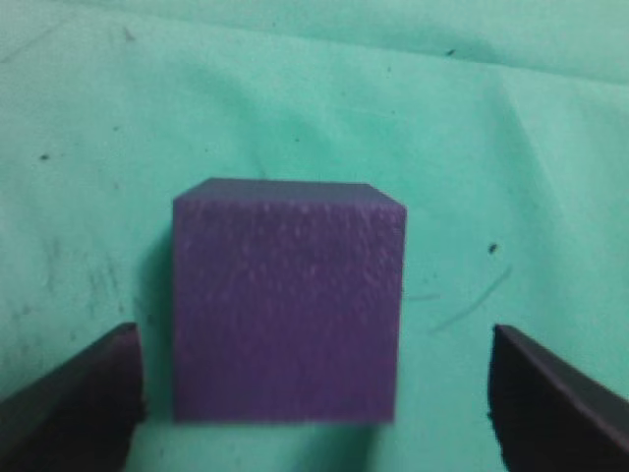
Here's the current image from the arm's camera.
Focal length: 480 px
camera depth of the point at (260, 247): 117 mm
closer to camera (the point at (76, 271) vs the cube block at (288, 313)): The cube block at (288, 313)
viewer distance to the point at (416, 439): 186 mm
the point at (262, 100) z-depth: 165 mm
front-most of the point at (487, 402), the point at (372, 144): The point at (487, 402)
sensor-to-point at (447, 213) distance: 176 mm
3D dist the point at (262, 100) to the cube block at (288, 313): 79 mm
